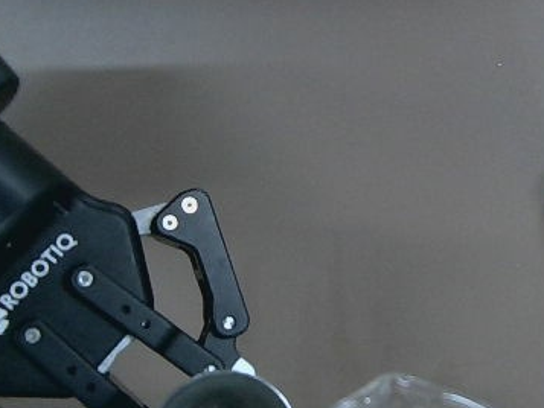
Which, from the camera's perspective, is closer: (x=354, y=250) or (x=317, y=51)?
(x=354, y=250)

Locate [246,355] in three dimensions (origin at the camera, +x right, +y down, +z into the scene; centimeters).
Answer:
(-1.6, 9.8, 45.9)

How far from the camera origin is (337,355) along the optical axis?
45.1 cm

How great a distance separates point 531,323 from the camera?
44.6 centimetres

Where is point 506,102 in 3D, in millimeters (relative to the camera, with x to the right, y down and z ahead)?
(193, -84, 565)

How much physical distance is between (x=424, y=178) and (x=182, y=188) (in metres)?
0.185

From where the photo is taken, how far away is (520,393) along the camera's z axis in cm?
42.0

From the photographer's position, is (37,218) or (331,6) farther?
(331,6)

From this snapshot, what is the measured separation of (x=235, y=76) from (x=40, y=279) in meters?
0.386

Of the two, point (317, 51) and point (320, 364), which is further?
point (317, 51)

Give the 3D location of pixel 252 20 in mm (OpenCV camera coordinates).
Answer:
(-18, -170, 661)

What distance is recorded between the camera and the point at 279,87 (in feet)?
1.983

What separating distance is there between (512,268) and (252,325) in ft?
0.598

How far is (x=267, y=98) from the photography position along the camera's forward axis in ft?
1.963

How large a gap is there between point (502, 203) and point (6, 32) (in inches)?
18.81

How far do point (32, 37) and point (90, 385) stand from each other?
0.498 meters

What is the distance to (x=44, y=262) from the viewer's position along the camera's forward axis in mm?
261

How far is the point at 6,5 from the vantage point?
2.334 ft

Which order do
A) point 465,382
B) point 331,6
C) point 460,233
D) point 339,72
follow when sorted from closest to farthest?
point 465,382 < point 460,233 < point 339,72 < point 331,6

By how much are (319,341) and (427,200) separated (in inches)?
5.45

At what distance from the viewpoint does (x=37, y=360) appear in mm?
256

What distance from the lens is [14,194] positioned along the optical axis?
0.251 m

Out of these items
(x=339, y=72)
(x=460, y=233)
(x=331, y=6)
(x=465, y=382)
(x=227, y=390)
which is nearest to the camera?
(x=227, y=390)
